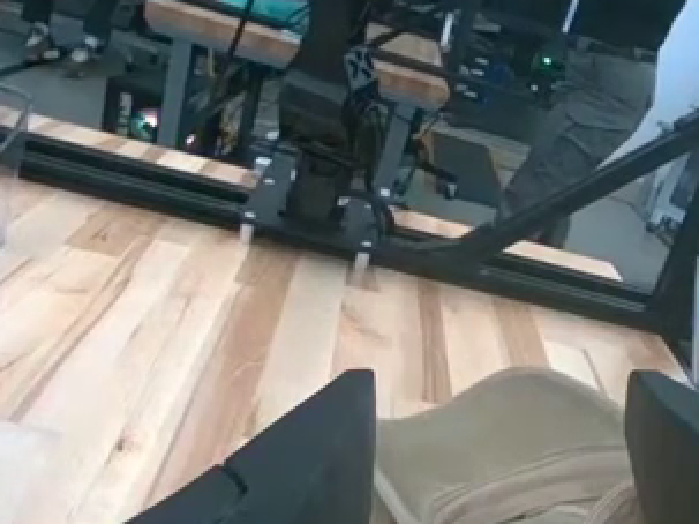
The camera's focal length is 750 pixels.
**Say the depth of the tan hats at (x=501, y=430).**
45.1 centimetres

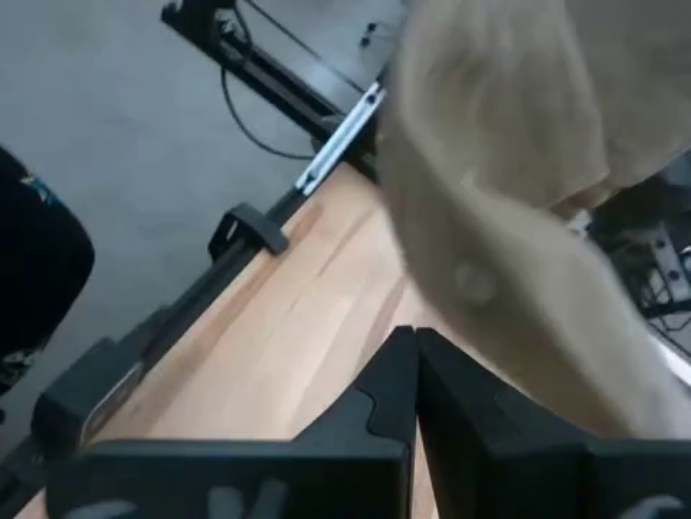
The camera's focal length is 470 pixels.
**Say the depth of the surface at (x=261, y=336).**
37.6 centimetres

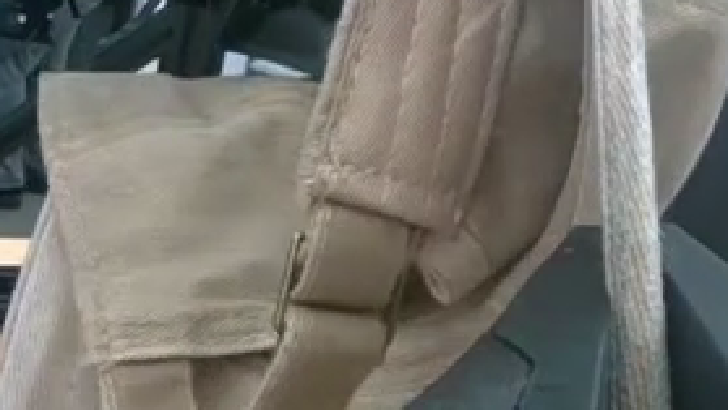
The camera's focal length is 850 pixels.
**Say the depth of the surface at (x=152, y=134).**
19.9 centimetres

